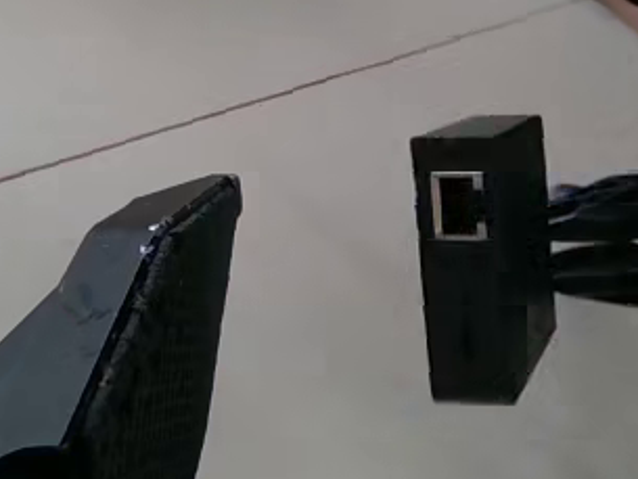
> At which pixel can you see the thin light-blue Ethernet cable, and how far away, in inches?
Not in this picture.
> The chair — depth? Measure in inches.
Not found.
